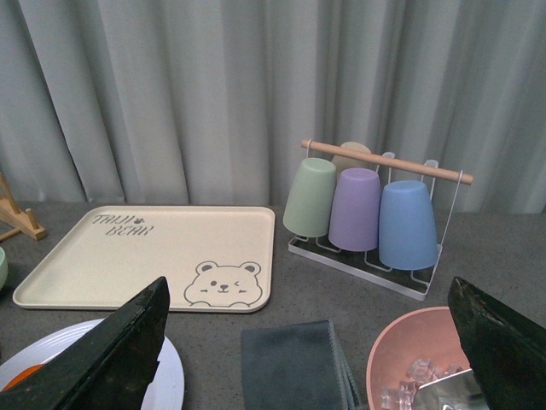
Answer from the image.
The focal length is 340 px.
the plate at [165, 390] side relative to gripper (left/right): left
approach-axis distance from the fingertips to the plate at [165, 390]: 5.2 in
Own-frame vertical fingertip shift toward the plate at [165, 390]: down
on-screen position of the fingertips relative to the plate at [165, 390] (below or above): above
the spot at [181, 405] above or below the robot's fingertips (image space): below
